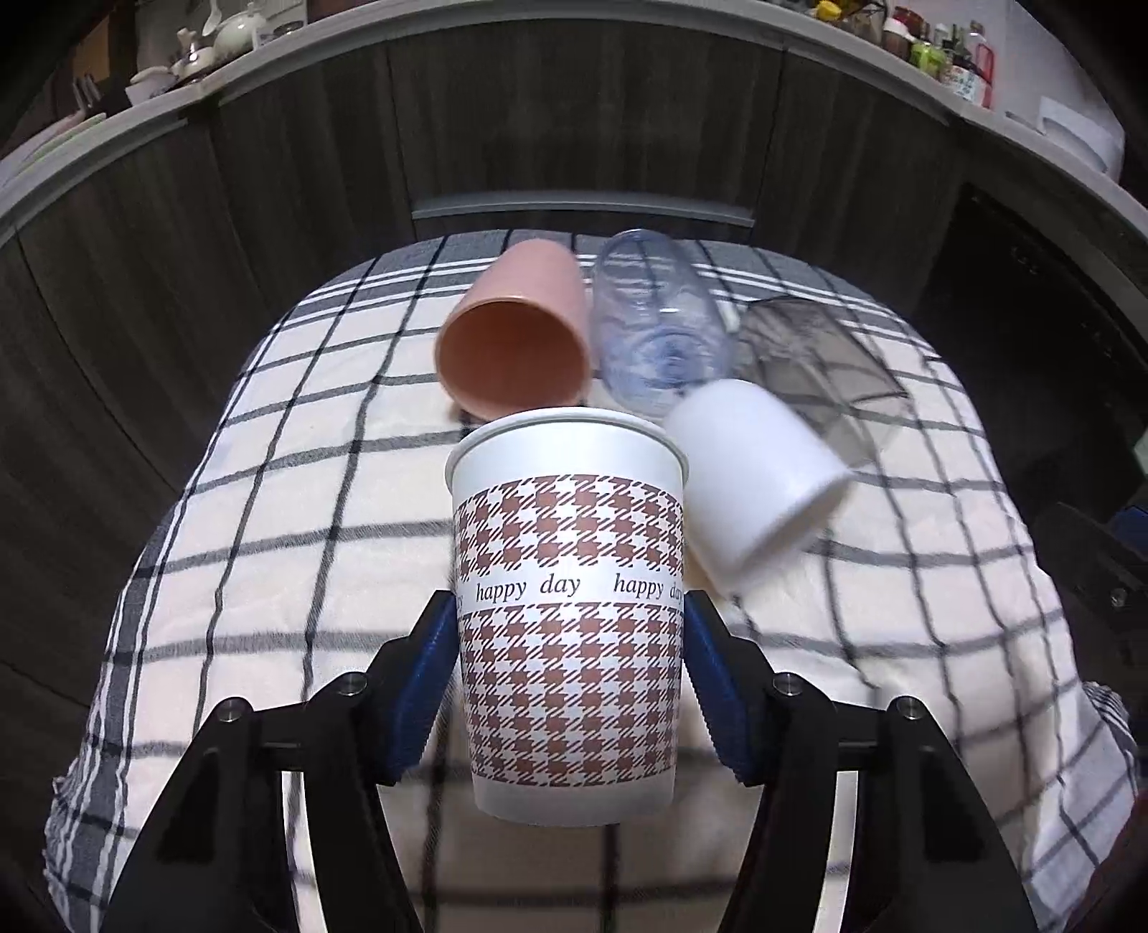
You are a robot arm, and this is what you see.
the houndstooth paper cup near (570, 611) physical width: 0.053 m.
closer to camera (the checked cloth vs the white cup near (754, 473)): The white cup.
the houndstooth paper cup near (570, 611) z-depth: 0.086 m.
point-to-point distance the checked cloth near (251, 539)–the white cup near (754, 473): 0.227 m.
